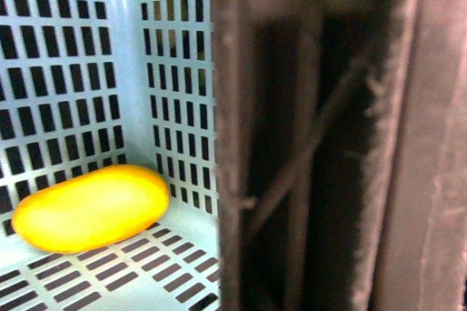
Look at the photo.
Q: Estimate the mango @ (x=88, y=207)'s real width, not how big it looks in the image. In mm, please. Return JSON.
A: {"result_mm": 59}
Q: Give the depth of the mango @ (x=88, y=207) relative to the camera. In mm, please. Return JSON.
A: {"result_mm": 269}
